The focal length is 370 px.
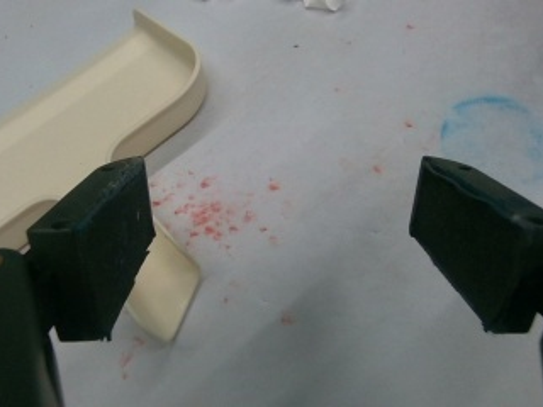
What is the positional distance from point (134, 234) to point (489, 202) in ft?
0.272

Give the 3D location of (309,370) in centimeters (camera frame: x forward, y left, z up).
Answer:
(12.6, -1.3, -5.7)

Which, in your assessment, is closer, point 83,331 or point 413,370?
point 83,331

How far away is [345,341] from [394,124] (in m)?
0.101

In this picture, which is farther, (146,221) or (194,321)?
(194,321)

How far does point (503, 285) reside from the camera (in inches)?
2.97

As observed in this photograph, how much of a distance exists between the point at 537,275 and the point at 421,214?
1.23 inches

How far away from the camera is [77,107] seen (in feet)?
0.706

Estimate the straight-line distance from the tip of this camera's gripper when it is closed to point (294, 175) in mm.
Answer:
61

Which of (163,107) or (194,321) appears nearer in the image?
(194,321)

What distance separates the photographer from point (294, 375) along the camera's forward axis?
0.125 m

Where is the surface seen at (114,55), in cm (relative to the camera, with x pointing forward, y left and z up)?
(23.7, 10.3, 9.7)

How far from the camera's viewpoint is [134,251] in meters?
0.094

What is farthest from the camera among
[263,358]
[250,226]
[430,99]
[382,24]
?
[382,24]

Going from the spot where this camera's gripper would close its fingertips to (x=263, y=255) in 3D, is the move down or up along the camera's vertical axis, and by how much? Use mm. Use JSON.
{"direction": "down", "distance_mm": 26}

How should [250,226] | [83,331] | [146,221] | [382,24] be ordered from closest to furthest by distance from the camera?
[83,331]
[146,221]
[250,226]
[382,24]

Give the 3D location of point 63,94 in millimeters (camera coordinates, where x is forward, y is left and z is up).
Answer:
(223, 128, 68)

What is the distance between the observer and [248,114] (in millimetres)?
192

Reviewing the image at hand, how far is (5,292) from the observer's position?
0.061m

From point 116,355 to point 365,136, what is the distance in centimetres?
14.0

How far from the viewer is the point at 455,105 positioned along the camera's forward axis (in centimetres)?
17.4

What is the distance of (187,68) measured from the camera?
209mm

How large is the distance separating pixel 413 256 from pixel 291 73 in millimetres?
119

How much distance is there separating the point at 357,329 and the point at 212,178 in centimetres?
9.2

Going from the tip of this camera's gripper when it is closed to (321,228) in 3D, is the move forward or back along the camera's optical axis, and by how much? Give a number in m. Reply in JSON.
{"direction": "forward", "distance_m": 0.045}

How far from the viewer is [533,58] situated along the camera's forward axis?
0.181 metres

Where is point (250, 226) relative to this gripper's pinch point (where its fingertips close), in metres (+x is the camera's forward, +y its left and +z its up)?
(0.050, 0.011, -0.014)
